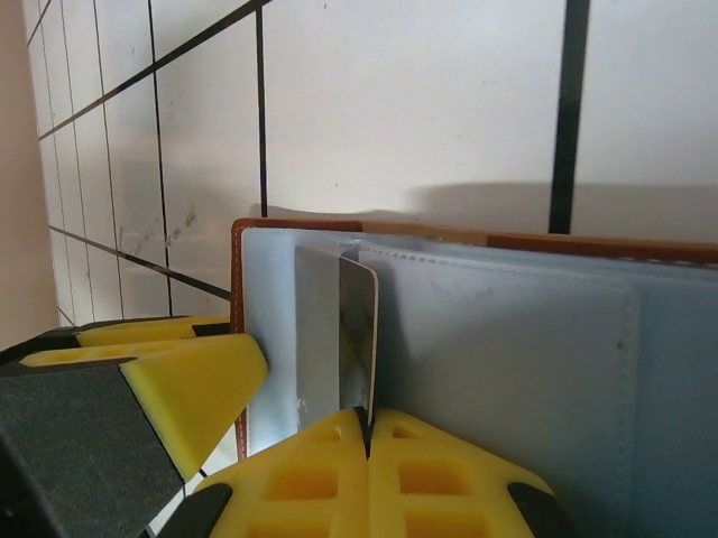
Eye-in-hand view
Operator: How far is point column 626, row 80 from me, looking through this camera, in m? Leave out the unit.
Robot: 0.066
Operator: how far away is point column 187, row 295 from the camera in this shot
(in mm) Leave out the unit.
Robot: 211
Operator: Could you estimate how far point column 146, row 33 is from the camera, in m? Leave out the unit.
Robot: 0.213
